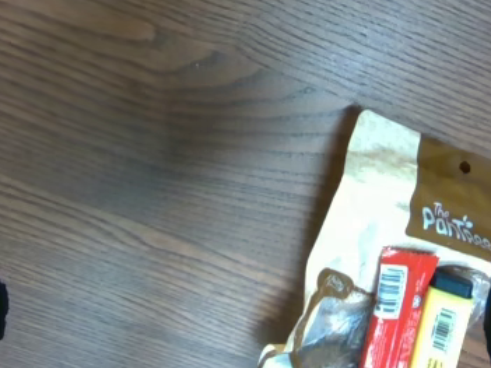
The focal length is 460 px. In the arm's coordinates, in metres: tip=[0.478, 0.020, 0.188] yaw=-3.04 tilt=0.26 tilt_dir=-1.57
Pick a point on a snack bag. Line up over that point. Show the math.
Snack bag: at (428, 197)
Where the gripper would land: (226, 128)
Gap right in the picture ≈ 0.117 m
Gap up in the picture ≈ -0.034 m
Picture right, in the arm's axes = (cos(yaw), sin(yaw)) = (cos(-3.04), sin(-3.04)) = (-0.995, -0.101)
Picture up, in the arm's axes = (-sin(yaw), cos(yaw)) = (0.101, -0.995)
Move = gap right · picture right + gap up · picture up = 0.117 · (-0.995, -0.101) + (-0.034) · (0.101, -0.995) = (-0.120, 0.022) m
Goal = tip + move = (0.478, 0.020) + (-0.120, 0.022) = (0.358, 0.042) m
Length of the move = √((-0.120)² + 0.022²) = 0.122 m
Lined up before moving (within 0.02 m)? 0.122 ≥ 0.02, so no
